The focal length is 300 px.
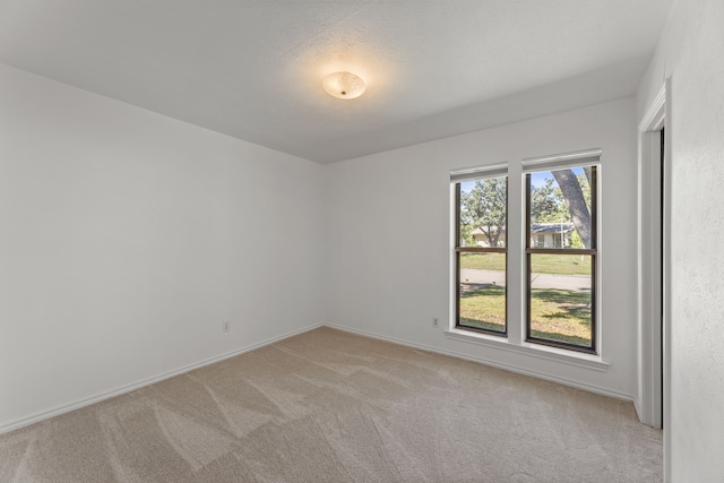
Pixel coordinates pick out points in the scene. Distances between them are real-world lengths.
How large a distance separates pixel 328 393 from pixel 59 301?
227 centimetres

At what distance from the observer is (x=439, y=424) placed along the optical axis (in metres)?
2.19

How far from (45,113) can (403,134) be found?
3093 mm

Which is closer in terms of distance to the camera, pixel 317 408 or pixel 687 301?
pixel 687 301

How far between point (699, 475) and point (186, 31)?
318cm

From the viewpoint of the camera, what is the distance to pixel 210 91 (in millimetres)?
2422

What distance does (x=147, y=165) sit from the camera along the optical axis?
9.23ft

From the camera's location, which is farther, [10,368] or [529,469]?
[10,368]

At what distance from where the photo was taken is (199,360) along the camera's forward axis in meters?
3.19

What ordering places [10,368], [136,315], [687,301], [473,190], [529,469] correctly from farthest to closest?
[473,190], [136,315], [10,368], [529,469], [687,301]

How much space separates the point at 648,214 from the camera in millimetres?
2143

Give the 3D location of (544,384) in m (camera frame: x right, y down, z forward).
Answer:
(1.71, 1.34, 2.78)

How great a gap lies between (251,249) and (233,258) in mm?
262

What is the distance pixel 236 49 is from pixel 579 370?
12.4 ft

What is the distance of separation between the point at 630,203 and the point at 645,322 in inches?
39.1

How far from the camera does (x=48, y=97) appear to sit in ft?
7.43

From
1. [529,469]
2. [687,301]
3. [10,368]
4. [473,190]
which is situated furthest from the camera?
[473,190]

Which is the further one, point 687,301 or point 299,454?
point 299,454

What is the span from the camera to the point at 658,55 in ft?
5.82

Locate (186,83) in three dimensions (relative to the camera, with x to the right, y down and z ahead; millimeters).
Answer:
(-1365, -1229, 2303)

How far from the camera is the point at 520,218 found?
10.0ft

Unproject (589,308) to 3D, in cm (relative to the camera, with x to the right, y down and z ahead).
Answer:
(217, 63, 282)

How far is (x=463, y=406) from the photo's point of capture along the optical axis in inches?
95.7
